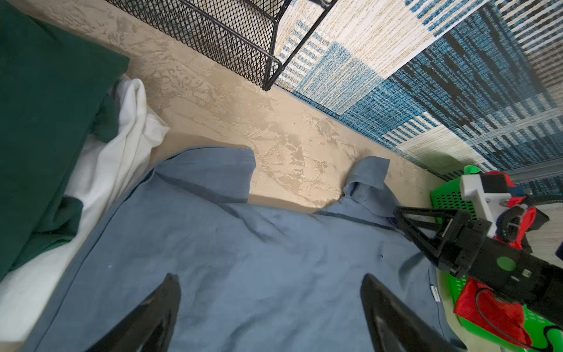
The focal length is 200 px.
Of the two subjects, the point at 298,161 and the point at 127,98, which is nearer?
the point at 127,98

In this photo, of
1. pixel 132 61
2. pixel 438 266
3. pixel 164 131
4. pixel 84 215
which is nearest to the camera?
pixel 84 215

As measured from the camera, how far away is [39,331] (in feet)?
0.47

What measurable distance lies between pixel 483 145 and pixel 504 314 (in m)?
0.37

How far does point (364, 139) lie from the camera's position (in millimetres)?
462

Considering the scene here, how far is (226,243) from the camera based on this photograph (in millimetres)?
228

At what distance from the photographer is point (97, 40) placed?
0.24 m

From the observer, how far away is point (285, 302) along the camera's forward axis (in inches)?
9.74

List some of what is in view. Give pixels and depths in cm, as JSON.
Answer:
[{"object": "folded dark green t-shirt", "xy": [45, 106], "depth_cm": 15.6}]

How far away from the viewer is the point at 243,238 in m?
0.23

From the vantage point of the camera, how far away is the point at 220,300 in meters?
0.21

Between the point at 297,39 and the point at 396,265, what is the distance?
0.42 m

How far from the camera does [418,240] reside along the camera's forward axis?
0.30m

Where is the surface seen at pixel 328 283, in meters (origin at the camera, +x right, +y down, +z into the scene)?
(0.085, 0.155, 0.288)

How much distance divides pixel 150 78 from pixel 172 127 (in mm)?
68

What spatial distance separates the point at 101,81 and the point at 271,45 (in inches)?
7.65

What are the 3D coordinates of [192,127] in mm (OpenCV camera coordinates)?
(-104, -53, 262)

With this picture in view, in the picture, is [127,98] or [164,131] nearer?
[127,98]
